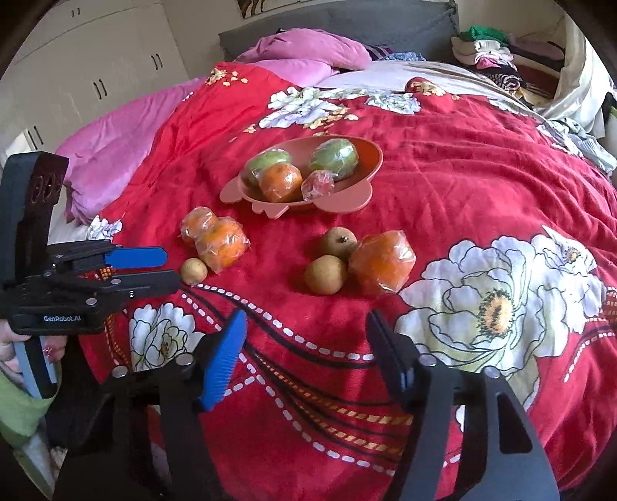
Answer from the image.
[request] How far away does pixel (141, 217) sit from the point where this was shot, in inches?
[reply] Approx. 11 inches
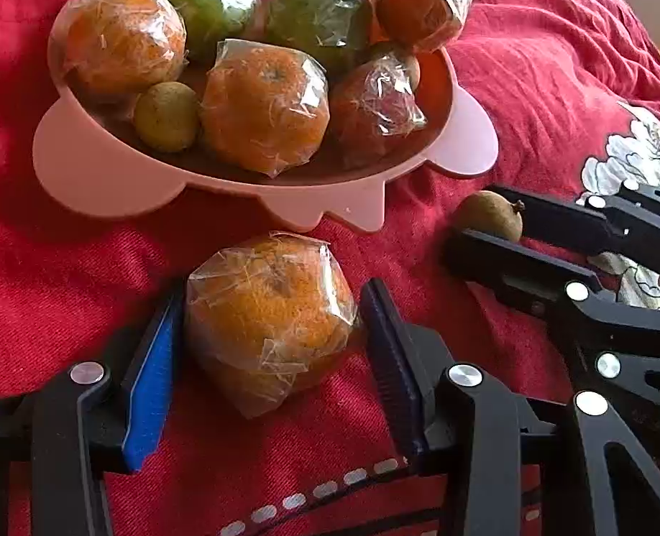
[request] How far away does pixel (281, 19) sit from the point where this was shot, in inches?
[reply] Approx. 5 inches
